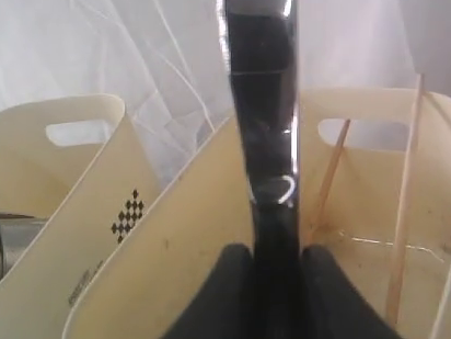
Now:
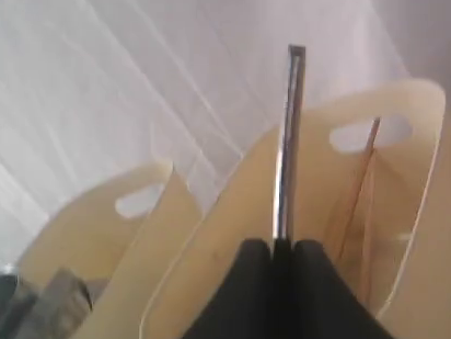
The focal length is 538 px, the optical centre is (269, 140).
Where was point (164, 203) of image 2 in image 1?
[109, 153]
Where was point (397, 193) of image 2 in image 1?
[369, 197]
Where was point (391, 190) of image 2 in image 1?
[363, 192]
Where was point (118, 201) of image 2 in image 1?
[50, 127]
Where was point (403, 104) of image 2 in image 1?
[408, 113]
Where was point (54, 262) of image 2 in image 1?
out of view
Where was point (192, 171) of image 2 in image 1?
[142, 109]
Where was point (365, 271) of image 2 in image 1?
hidden
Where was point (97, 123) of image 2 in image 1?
[41, 30]
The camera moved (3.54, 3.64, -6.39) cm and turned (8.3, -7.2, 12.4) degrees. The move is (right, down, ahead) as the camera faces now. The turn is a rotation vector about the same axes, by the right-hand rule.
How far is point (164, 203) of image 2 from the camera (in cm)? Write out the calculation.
In image 1: (109, 153)
Lens distortion: small
Without the rotation = (109, 153) rotated by (-8.3, 7.2, -12.4) degrees = (192, 257)
Disparity in y = 257 - 203 = 54 px
Pixels from centre = 257 - 140 = 117 px
Depth = (focal length * move down - pixels from centre * move ahead) / disparity = (538 * 3.64 - 117 * (-6.39)) / 54 = (1958.32 - (-747.63)) / 54 = 2705.95 / 54 = 50.1 cm
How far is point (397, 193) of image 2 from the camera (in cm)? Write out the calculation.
In image 1: (369, 197)
Lens distortion: small
Without the rotation = (369, 197) rotated by (-8.3, 7.2, -12.4) degrees = (463, 248)
Disparity in x = 463 - 397 = 66 px
Pixels from centre = 463 - 269 = 194 px
Depth = (focal length * move right - pixels from centre * move ahead) / disparity = (538 * 3.54 - 194 * (-6.39)) / 66 = (1904.52 - (-1239.66)) / 66 = 3144.18 / 66 = 47.6 cm
